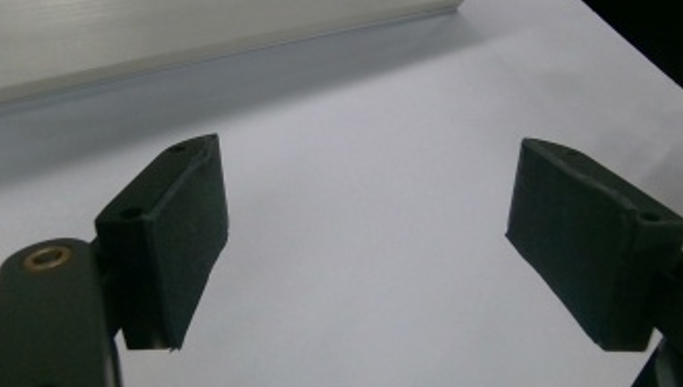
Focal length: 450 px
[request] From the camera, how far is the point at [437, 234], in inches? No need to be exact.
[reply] Approx. 11 inches.
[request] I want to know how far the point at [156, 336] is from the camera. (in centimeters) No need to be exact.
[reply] Approx. 8 centimeters.
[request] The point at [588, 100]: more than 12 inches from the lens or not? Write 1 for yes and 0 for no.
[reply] 1
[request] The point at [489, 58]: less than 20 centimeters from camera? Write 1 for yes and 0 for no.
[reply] 0
